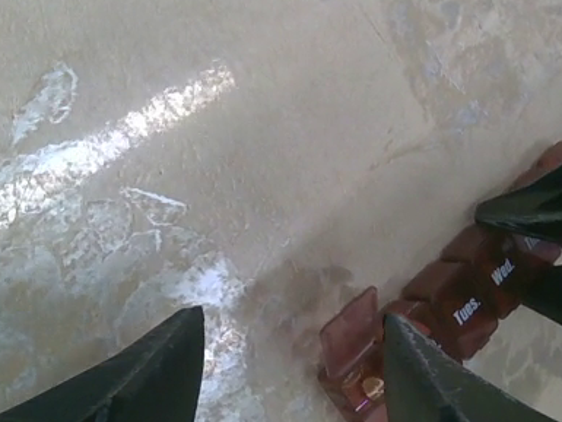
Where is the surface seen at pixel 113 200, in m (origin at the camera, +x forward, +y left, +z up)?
(0.214, 0.061, 0.004)

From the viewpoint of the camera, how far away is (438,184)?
279 mm

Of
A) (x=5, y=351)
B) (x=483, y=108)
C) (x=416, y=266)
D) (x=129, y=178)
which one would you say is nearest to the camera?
(x=5, y=351)

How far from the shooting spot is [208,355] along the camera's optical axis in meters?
0.223

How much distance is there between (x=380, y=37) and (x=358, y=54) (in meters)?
0.016

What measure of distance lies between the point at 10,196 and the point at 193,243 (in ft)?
0.214

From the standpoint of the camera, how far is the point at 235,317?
229 mm

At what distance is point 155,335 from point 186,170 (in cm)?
11.0

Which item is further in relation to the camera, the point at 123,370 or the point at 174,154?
the point at 174,154

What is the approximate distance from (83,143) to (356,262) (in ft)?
0.404

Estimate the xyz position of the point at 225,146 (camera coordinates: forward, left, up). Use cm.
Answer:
(23.4, 2.2, 2.6)

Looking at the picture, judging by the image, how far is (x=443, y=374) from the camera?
9.9 cm

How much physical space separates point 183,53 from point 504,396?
18.4cm

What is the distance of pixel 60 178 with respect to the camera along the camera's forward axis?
207 millimetres

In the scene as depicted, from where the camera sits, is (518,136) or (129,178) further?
(518,136)

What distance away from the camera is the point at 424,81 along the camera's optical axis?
280 millimetres

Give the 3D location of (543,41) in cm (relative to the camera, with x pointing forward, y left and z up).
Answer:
(31.9, -15.1, 9.8)

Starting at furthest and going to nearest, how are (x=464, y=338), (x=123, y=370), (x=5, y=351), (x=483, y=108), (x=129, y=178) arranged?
(x=483, y=108) > (x=464, y=338) > (x=129, y=178) > (x=5, y=351) > (x=123, y=370)

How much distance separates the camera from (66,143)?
20.9 centimetres

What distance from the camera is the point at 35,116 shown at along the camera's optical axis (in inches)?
8.09

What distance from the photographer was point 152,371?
102 mm

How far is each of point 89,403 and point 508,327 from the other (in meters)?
0.255

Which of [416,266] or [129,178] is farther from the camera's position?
[416,266]
